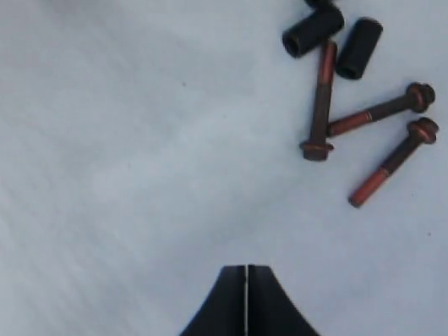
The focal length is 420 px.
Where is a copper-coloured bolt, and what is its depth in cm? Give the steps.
Position in the image: (423, 130)
Endpoints: (359, 187), (434, 122)
Size in the image = sqrt((434 - 359)^2 + (187 - 122)^2) = 99 px
Actual size ≈ 7.0 cm
Distance = focal length * actual size / size in the image = 420 * 7.0 / 99 = 29.7 cm
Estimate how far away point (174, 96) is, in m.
0.255
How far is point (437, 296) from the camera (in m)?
0.307
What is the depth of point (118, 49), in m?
0.246
